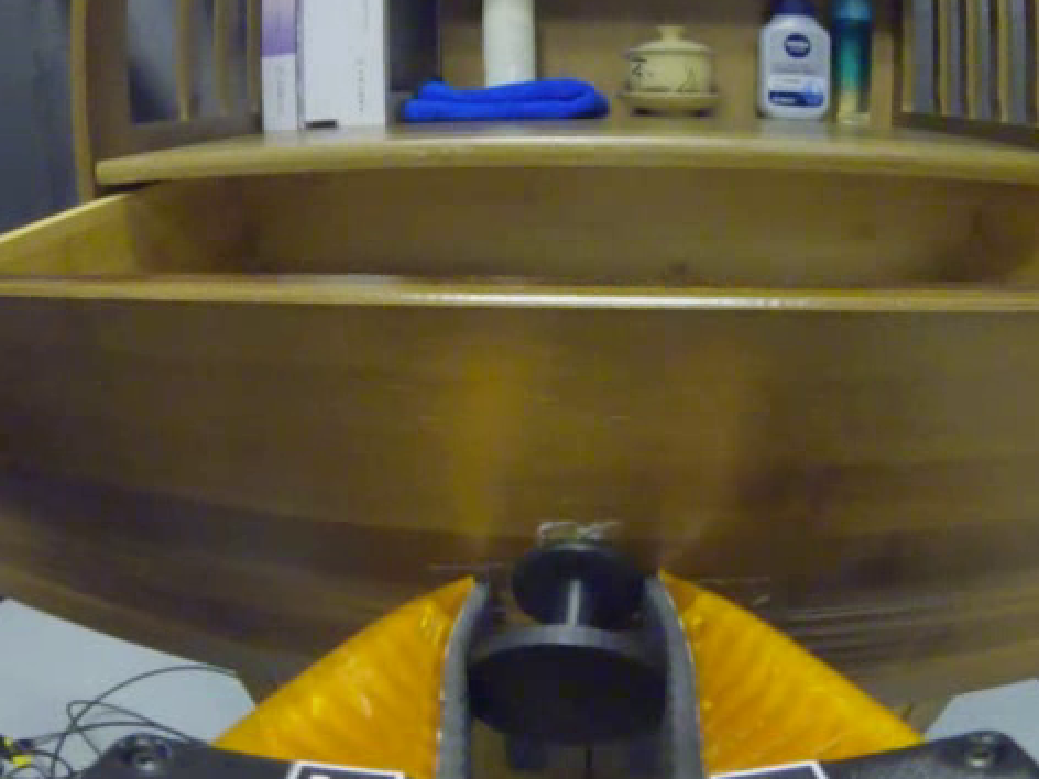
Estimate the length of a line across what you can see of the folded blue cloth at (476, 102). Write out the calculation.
True span ≈ 14.3 cm
Opposite edges: (403, 105), (606, 98)
Span in the image = √((606 - 403)² + (105 - 98)²) = 203 px
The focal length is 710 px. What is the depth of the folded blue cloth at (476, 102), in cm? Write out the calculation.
Depth = focal length × true span / span in the image = 710 × 14.3 / 203 = 50.0 cm
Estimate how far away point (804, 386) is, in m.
0.130
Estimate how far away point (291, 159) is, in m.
0.295
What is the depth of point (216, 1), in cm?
40.7
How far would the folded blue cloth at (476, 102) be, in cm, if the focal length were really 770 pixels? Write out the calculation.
Depth = focal length × true span / span in the image = 770 × 14.3 / 203 = 54.2 cm
